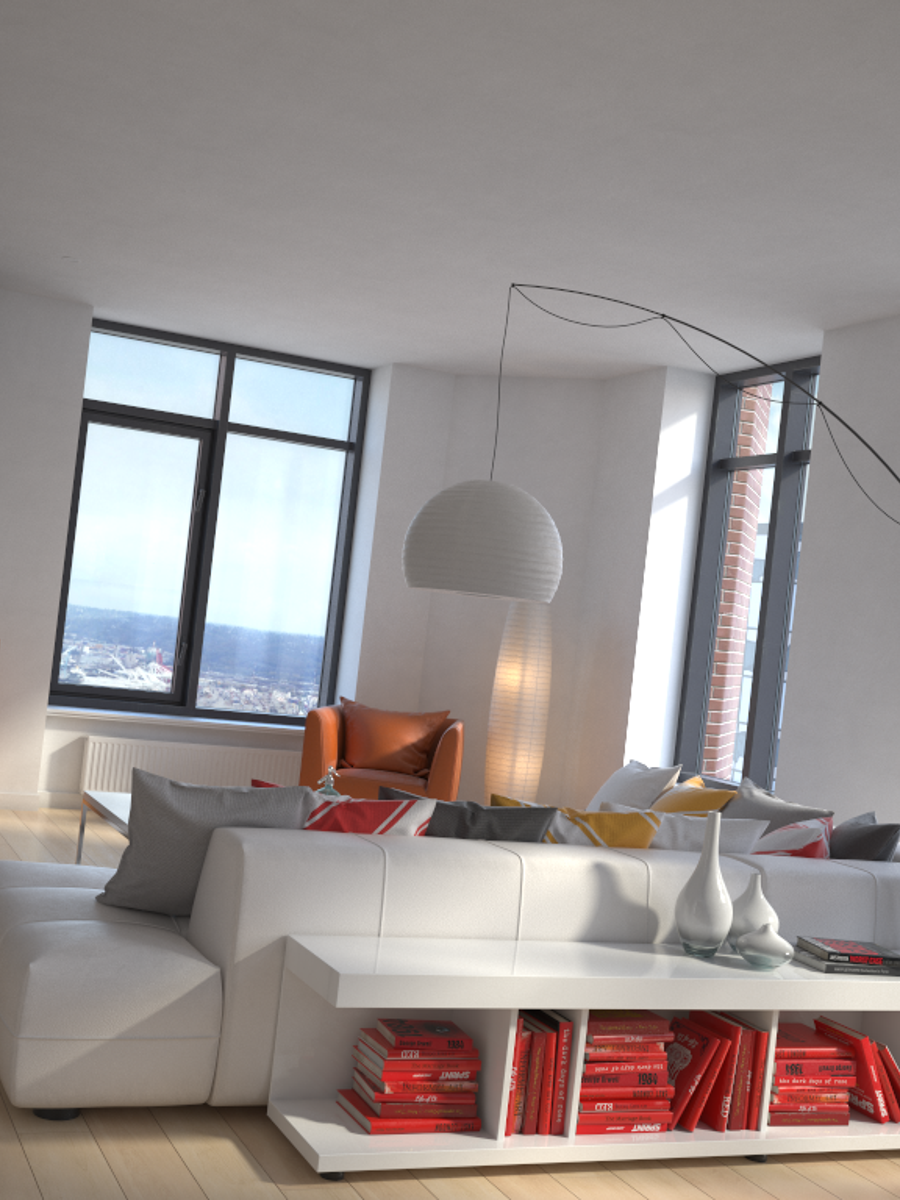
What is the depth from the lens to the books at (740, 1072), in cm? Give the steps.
Opposite edges: (729, 1014), (739, 1130)
True span parallel to the image plane ≈ 31.8 cm
Span in the image = √((739 − 729)² + (1130 − 1014)²) = 116 px
Focal length ≈ 1390 px
Distance = focal length × true span / span in the image = 1390 × 31.8 / 116 = 381.1 cm
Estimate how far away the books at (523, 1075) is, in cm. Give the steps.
Opposite edges: (523, 1019), (514, 1133)
True span parallel to the image plane ≈ 29.3 cm
Span in the image = √((523 − 514)² + (1133 − 1019)²) = 114 px
Distance = focal length × true span / span in the image = 1390 × 29.3 / 114 = 357.3 cm
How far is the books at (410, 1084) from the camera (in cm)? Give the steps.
Opposite edges: (356, 1074), (477, 1090)
True span parallel to the image plane ≈ 31.0 cm
Span in the image = √((477 − 356)² + (1090 − 1074)²) = 122 px
Distance = focal length × true span / span in the image = 1390 × 31.0 / 122 = 353.2 cm
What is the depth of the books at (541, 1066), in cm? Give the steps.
Opposite edges: (540, 1016), (541, 1134)
True span parallel to the image plane ≈ 30.6 cm
Span in the image = √((541 − 540)² + (1134 − 1016)²) = 118 px
Distance = focal length × true span / span in the image = 1390 × 30.6 / 118 = 360.5 cm
